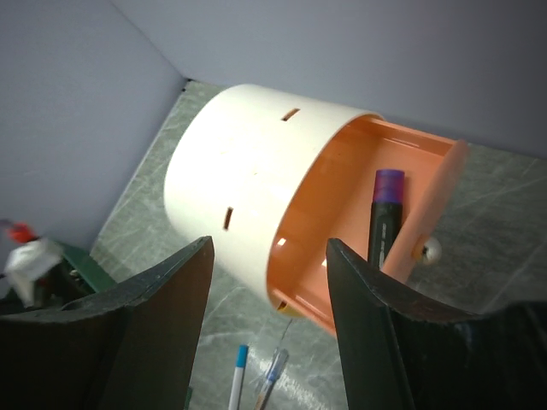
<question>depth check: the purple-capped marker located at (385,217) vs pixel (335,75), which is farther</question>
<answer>Pixel (335,75).</answer>
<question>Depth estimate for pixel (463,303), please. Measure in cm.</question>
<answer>41.2 cm.</answer>
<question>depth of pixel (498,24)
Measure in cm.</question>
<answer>29.7 cm.</answer>
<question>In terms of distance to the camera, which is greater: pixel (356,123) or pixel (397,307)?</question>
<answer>Pixel (356,123).</answer>
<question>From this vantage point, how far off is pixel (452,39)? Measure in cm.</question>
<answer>33.7 cm.</answer>
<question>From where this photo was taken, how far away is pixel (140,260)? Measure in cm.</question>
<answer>67.8 cm.</answer>
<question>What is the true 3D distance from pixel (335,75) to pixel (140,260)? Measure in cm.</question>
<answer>51.0 cm.</answer>
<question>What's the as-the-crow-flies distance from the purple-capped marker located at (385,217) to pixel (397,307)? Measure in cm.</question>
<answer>23.4 cm.</answer>
